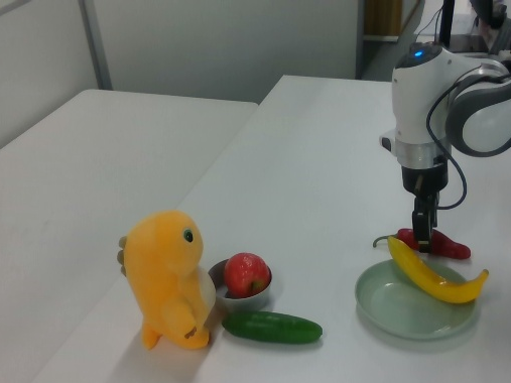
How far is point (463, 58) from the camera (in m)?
0.92
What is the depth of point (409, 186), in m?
1.04
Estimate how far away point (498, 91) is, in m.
0.84
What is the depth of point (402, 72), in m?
0.92
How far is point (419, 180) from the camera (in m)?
1.02
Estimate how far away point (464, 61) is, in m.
0.92
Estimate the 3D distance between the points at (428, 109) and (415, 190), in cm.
15.4
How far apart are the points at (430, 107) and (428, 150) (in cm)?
7.4
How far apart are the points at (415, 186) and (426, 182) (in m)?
0.02
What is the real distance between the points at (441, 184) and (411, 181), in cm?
5.0
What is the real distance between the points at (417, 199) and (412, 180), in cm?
3.5
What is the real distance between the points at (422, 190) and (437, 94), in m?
0.17
